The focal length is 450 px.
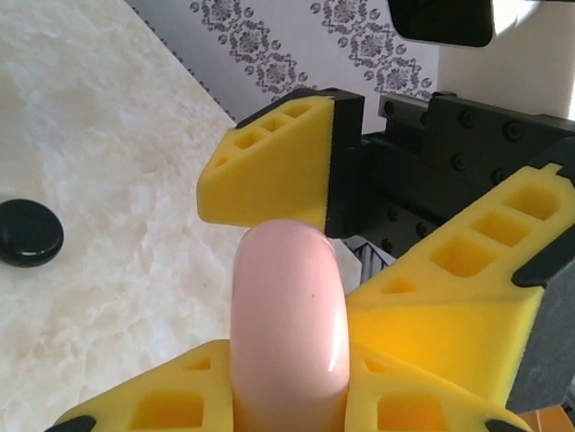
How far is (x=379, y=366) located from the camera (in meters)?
0.079

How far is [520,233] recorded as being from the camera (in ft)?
0.325

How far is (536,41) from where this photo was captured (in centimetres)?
13.7

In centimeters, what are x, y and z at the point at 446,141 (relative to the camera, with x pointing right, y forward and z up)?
(5.6, 15.8, 2.6)

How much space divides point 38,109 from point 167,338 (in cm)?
22.5

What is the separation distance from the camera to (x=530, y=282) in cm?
8.6

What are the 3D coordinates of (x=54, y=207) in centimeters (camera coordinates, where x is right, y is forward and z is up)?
(-17.9, 34.4, 0.6)

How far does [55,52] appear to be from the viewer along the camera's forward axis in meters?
0.437

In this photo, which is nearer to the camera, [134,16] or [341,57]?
[134,16]

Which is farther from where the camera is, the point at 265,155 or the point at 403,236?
the point at 403,236

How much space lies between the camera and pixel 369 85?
2.129 ft

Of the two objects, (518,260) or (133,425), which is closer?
(133,425)

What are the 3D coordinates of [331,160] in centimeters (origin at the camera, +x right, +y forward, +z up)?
(1.8, 18.2, 2.2)

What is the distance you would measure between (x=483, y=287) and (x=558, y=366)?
0.123 ft

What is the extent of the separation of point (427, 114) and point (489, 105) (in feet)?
0.070

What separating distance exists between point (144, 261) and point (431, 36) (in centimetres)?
30.7

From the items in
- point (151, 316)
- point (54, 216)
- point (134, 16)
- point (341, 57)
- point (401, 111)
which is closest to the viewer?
point (401, 111)

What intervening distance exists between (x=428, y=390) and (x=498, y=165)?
3.77 inches

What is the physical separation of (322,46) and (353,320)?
0.606 m

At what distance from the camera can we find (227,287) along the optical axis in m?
0.446

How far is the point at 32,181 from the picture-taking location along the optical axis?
13.43 inches

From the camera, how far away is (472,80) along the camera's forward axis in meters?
0.158

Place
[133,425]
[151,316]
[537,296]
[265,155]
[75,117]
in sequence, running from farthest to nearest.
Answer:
[75,117] → [151,316] → [265,155] → [537,296] → [133,425]
